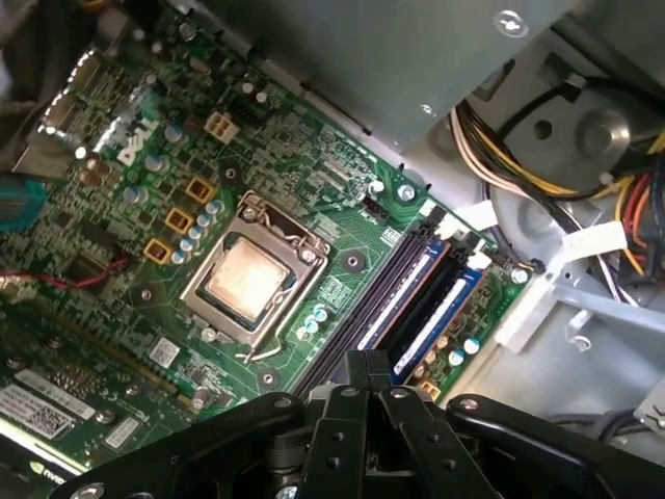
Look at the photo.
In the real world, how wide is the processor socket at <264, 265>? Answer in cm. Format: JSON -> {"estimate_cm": 5.0}
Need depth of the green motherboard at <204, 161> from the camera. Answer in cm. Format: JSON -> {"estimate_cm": 20.3}
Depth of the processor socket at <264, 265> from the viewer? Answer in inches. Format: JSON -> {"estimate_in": 8.0}
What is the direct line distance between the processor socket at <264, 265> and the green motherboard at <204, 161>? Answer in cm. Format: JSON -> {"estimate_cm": 5.9}
